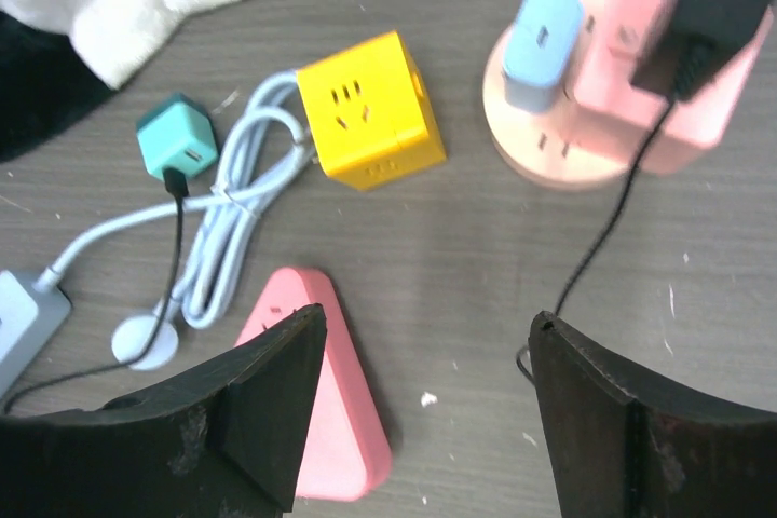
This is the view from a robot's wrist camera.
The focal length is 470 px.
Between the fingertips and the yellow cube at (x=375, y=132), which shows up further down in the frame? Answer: In the frame, the fingertips appear further down.
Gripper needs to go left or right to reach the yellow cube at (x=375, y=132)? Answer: I'm going with left.
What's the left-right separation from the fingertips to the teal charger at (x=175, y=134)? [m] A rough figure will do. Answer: For the teal charger at (x=175, y=134): 0.16 metres to the left.
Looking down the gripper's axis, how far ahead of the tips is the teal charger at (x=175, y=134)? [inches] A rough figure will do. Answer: The teal charger at (x=175, y=134) is 6 inches ahead.
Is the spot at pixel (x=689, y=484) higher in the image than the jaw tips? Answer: No.
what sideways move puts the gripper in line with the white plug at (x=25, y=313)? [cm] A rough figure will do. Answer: It's 28 centimetres to the left.
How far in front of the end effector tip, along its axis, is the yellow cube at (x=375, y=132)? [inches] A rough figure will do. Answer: 5 inches in the pointing direction.
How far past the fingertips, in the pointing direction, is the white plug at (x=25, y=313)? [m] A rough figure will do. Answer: 0.10 metres more.
